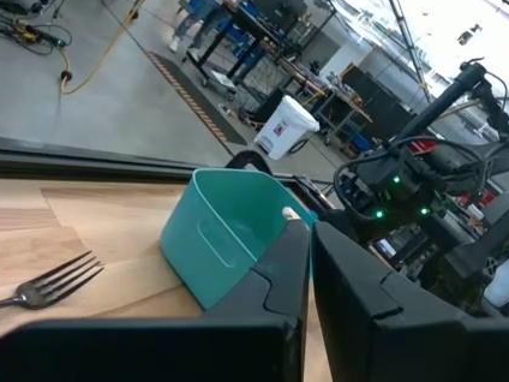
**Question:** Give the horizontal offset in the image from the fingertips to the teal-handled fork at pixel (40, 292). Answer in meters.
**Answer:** 0.163 to the left

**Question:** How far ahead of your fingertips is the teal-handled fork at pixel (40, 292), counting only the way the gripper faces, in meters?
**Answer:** 0.112

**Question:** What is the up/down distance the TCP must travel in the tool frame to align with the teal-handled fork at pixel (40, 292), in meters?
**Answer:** 0.106 down

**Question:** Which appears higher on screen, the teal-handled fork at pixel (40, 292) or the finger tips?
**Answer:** the finger tips

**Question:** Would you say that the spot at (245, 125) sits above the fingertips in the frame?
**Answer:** yes

